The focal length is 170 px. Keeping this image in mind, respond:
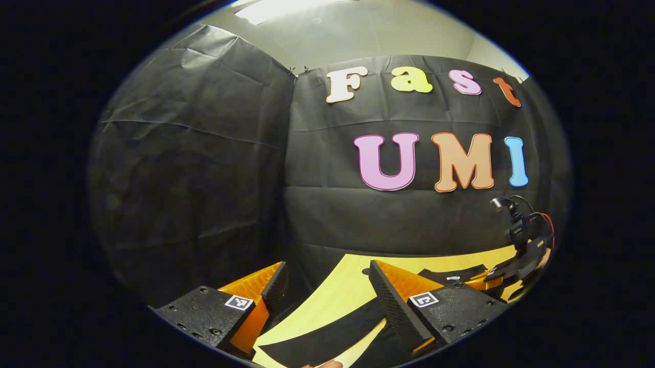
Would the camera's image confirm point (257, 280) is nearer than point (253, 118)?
Yes

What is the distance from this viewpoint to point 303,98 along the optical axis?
36.08 inches

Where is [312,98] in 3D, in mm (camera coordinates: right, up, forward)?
(-92, 625, 888)

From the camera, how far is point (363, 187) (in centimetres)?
74.3

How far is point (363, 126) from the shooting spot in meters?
0.748

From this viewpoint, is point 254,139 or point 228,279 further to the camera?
point 254,139

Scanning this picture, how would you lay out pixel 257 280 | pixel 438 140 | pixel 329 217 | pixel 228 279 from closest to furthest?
pixel 257 280 < pixel 228 279 < pixel 438 140 < pixel 329 217

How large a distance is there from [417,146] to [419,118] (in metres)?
0.165

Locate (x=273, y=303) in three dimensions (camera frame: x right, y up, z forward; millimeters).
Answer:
(-38, -94, 80)

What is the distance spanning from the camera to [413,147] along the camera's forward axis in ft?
2.082

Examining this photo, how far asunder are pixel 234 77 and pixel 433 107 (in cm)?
93.3

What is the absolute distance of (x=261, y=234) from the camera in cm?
68.2

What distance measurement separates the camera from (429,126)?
1.954ft

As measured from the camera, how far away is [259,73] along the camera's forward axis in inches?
23.44

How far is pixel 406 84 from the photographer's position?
2.061 ft

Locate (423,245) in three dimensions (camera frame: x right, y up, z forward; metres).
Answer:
(0.448, -0.315, 0.612)

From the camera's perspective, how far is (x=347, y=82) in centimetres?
79.2

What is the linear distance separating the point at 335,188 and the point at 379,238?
1.155 ft

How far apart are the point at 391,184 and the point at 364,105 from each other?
19.30 inches

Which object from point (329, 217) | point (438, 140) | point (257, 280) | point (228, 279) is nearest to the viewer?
point (257, 280)

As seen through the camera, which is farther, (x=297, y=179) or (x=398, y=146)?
(x=297, y=179)

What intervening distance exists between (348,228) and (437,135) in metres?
0.661

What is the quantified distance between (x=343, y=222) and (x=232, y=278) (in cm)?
60.0
